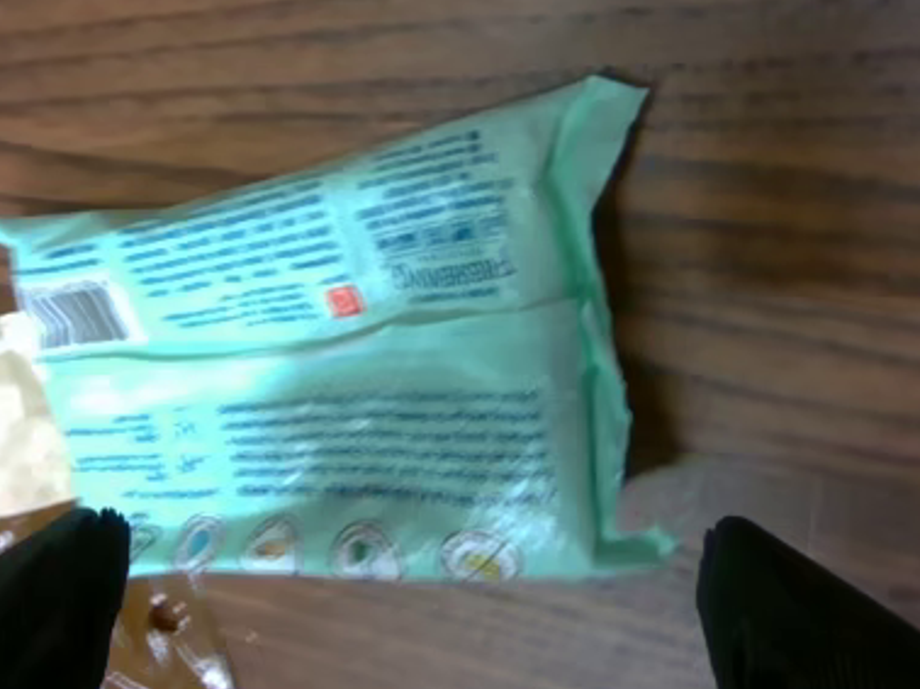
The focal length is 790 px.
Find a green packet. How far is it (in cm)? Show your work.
Position in the image: (332, 376)
Endpoints: (314, 171), (411, 578)
Apparent span = sqrt((411 - 314)**2 + (578 - 171)**2) = 418 px
Physical span ~ 6.7 cm
Depth = focal length * physical span / apparent span = 790 * 6.7 / 418 = 12.7 cm
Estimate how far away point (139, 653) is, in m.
0.189
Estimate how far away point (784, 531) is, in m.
0.134
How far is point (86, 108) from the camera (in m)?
0.160
